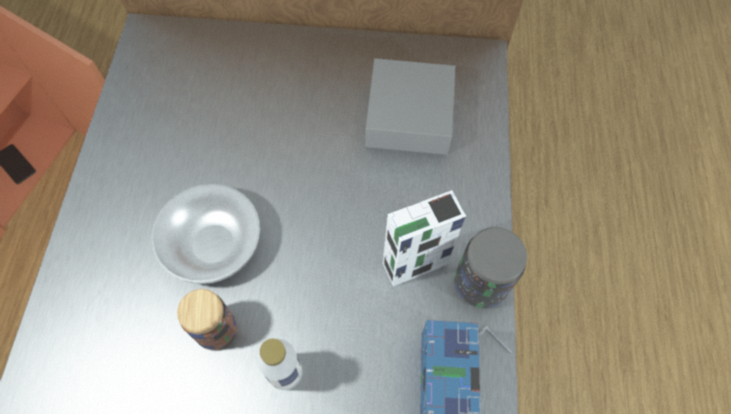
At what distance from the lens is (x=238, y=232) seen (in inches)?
35.01

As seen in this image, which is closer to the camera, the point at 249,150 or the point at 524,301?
the point at 249,150

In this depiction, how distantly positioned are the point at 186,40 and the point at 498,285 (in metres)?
0.708

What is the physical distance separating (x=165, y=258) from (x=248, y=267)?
0.118m

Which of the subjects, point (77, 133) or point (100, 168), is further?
point (77, 133)

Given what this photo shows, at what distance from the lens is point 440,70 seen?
3.176 ft

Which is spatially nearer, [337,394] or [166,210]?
[337,394]

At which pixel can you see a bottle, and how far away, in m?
[279,364], 0.696 m

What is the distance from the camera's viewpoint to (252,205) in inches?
33.86

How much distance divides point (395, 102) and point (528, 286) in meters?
0.990

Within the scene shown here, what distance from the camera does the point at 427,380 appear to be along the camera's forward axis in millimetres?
730

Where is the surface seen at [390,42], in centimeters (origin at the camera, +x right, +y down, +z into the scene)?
(4.5, -29.9, 106.4)

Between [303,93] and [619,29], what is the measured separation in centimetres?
163.7

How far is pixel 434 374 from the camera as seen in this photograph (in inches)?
28.86

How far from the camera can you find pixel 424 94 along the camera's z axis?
3.103 feet

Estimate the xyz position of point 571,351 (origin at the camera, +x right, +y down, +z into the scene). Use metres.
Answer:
(0.579, 0.407, 1.648)

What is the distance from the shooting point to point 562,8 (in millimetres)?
2221

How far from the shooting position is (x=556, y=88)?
2054mm
